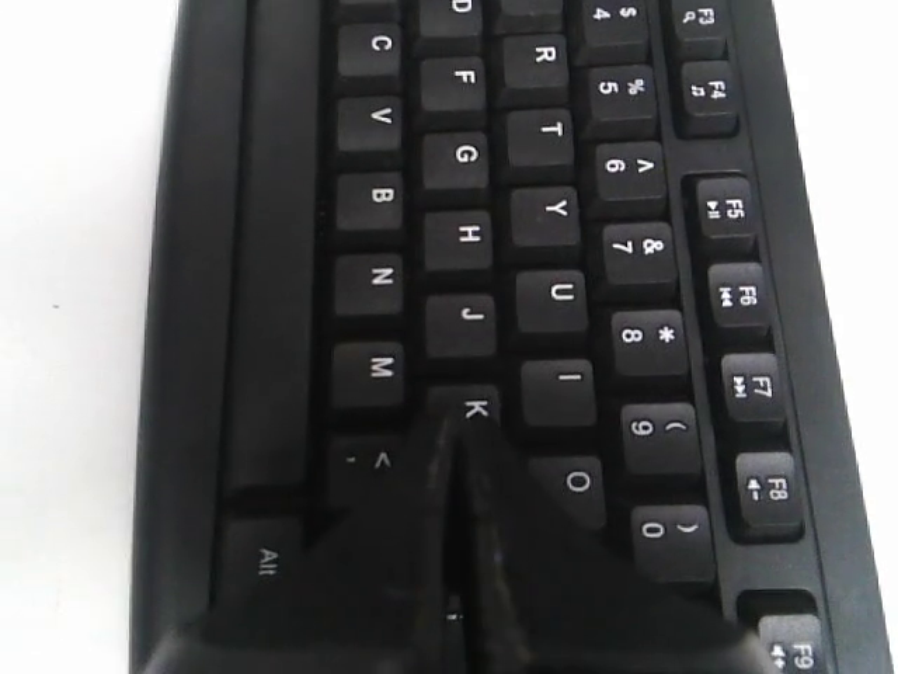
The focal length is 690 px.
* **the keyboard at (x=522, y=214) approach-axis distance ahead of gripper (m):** 0.046
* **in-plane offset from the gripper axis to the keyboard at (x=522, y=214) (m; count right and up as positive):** (+0.015, +0.041)
